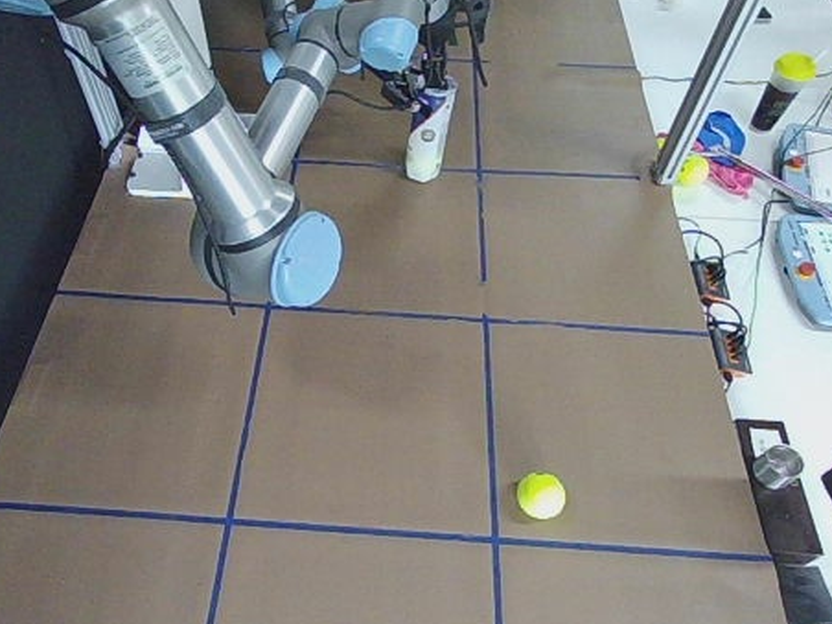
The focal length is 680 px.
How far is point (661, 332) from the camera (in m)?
1.218
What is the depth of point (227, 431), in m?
1.109
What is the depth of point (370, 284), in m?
1.282
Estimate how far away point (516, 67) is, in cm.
169.1
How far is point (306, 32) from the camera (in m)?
1.026
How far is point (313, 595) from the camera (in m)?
0.961
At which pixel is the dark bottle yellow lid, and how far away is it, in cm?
(792, 70), 156.4 cm
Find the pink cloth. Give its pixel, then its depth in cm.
(737, 179), 157.4 cm
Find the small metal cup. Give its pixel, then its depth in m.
(779, 466), 1.085 m
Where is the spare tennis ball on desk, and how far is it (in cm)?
(694, 172), 155.1 cm
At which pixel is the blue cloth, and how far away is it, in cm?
(720, 129), 168.7 cm
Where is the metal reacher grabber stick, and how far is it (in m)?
(779, 184), 1.559 m
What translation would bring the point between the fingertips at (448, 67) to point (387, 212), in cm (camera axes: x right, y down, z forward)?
-10.4, 23.6, 15.9
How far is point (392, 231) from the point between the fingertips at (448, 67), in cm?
32.1
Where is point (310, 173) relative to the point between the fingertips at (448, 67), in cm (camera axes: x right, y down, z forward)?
-26.7, 14.2, 22.2
